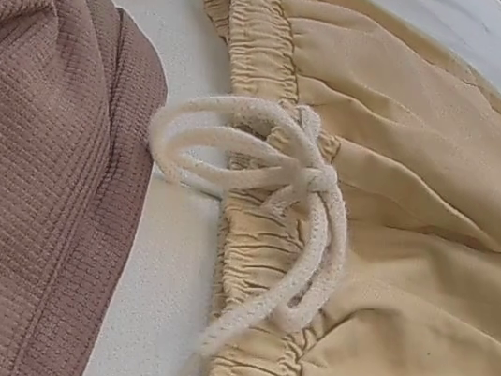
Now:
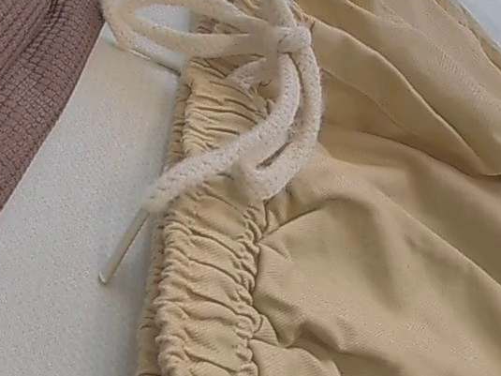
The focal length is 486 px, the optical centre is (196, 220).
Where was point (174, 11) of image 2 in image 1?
[213, 150]
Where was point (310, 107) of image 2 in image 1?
[337, 239]
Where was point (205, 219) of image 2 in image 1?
[247, 350]
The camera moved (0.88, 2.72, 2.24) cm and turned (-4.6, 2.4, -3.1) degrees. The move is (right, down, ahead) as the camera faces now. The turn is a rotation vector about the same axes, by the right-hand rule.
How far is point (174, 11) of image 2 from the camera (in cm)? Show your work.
Same point in image 1: (213, 150)
Lens distortion: too large to triangulate
Depth by eye: about 16.3 cm
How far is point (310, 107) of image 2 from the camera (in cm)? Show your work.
Same point in image 1: (337, 239)
Lens distortion: small
With the camera's turn undone = (337, 239) rotated by (4.6, -2.4, 3.1) degrees = (315, 207)
Parallax in y = 207 - 107 = 100 px
Pixels from centre = 207 - 220 = -13 px
Depth = (focal length * move down - pixels from centre * move ahead) / parallax = (486 * 2.72 - (-13) * 2.24) / 100 = (1321.92 - (-29.12)) / 100 = 1351.04 / 100 = 13.5 cm
